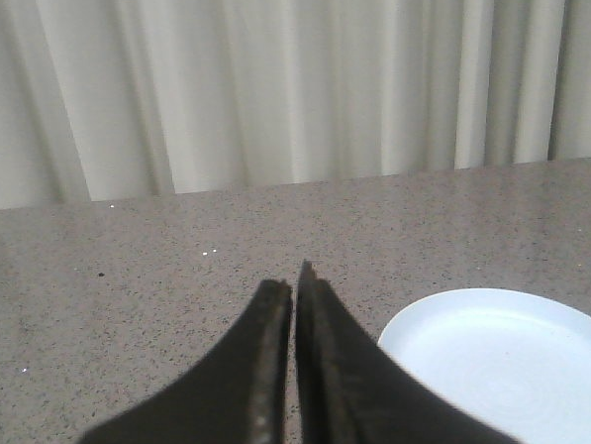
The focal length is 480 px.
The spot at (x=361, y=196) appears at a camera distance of 66 centimetres.
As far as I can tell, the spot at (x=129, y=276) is 54 centimetres from the camera.
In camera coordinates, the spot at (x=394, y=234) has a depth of 56 centimetres.
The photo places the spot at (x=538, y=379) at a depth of 36 centimetres.
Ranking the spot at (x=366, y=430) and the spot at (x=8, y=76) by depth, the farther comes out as the spot at (x=8, y=76).
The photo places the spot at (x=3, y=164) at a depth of 70 centimetres.
